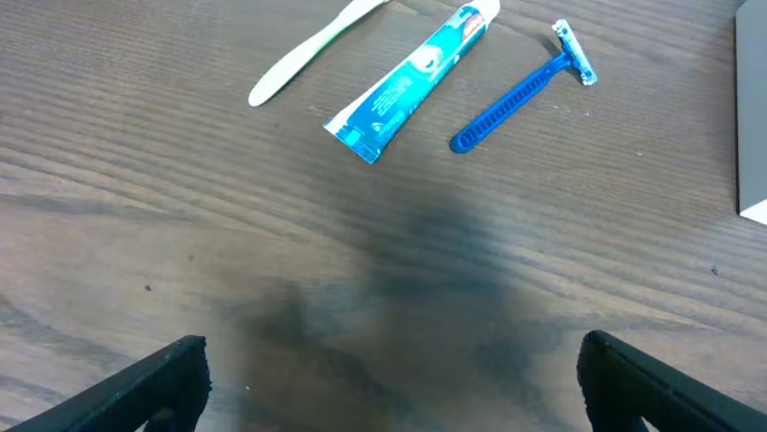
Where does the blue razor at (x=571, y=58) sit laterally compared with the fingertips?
0.116 m to the right.
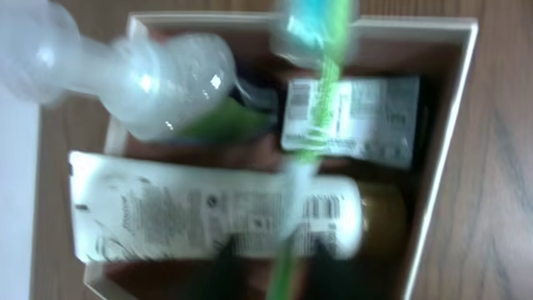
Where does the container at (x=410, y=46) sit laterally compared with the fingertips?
0.065 m to the right.
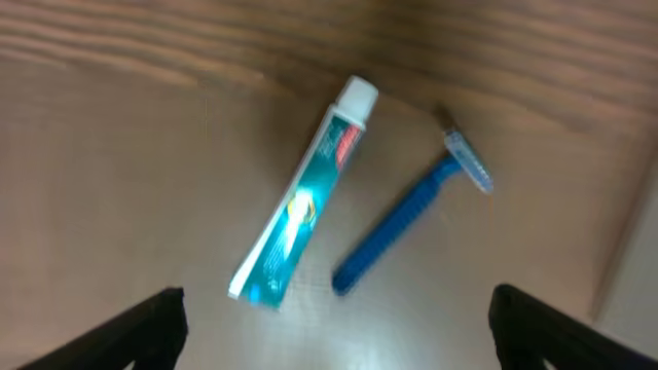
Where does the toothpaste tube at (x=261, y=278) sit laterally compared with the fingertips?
0.041 m to the left.
